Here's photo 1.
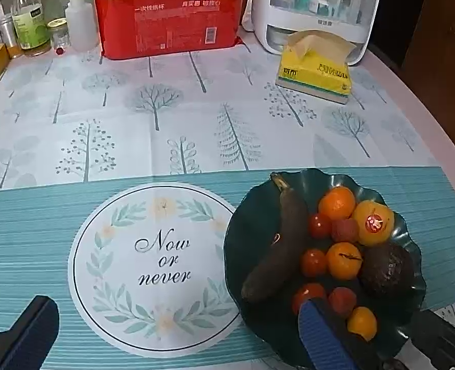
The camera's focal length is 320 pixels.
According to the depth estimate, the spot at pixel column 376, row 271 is 0.27 m from the camera.
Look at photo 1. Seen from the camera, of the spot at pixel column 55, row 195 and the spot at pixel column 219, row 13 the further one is the spot at pixel column 219, row 13.
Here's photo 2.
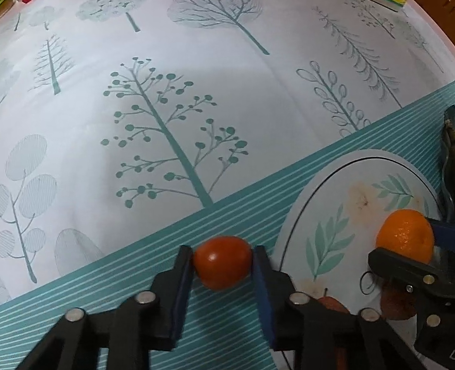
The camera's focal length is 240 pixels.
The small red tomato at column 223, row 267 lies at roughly 0.10 m from the camera.
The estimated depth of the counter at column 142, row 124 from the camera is 0.14 m.
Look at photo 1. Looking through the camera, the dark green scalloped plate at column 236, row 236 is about 0.31 m away.
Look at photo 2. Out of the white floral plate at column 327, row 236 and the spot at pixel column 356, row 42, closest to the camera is the white floral plate at column 327, row 236.
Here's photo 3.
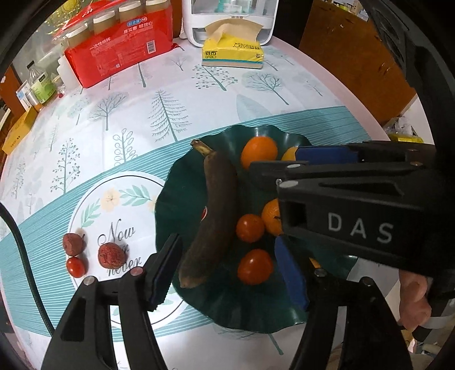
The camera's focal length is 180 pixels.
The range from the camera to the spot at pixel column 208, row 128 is 0.24 m.
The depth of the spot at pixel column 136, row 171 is 0.21 m.
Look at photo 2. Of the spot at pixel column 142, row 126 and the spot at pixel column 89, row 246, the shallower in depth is the spot at pixel column 89, row 246.
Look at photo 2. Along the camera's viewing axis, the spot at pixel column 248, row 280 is 0.12 m out.
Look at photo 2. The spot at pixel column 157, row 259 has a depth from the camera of 0.12 m.
